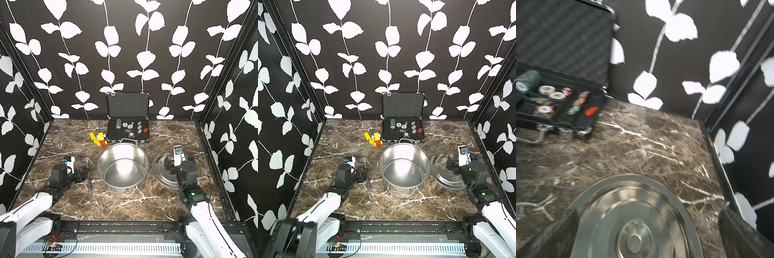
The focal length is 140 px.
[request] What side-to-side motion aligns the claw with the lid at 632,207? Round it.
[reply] Looks like 3 centimeters to the left.
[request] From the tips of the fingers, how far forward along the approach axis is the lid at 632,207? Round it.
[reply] Still 14 centimeters.
